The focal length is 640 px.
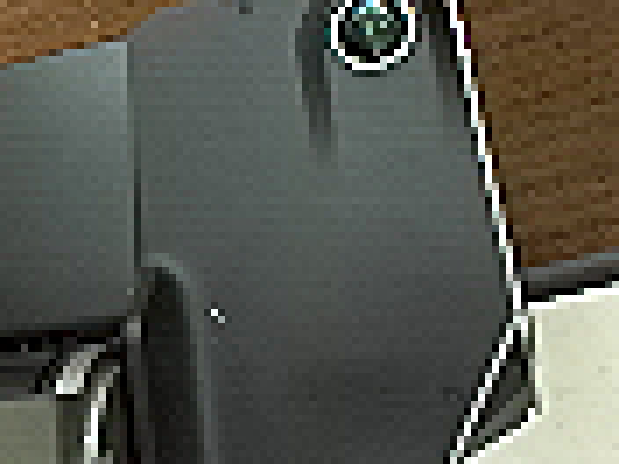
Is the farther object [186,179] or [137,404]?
[186,179]

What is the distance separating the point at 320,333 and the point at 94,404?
5.72 inches

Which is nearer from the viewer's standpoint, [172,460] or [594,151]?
[172,460]

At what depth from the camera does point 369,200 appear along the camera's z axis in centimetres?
42.1

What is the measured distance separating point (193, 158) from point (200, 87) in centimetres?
5.2

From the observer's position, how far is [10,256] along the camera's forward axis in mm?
473

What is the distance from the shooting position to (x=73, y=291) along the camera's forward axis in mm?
455

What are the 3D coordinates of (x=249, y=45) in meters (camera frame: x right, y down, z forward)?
(-0.043, -0.132, 0.446)

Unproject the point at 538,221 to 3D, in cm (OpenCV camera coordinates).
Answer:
(21.7, -1.1, 65.8)

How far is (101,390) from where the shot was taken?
1.119 feet

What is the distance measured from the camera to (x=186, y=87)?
0.447 m

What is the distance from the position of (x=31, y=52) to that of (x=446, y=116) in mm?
523

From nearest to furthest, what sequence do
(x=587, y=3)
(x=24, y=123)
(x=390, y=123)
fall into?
(x=390, y=123)
(x=24, y=123)
(x=587, y=3)

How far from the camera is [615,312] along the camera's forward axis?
64.1 centimetres

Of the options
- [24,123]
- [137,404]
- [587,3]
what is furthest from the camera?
[587,3]

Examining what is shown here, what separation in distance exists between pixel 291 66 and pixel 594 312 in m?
0.391

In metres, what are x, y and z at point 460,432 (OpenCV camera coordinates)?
(0.086, 0.117, 0.391)

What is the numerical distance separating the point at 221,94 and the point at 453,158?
161mm

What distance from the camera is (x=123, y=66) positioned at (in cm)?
49.1

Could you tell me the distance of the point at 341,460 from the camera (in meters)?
0.391

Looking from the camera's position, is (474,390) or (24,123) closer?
(474,390)

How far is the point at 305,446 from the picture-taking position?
1.291 ft

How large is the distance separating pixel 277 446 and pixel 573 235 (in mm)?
397
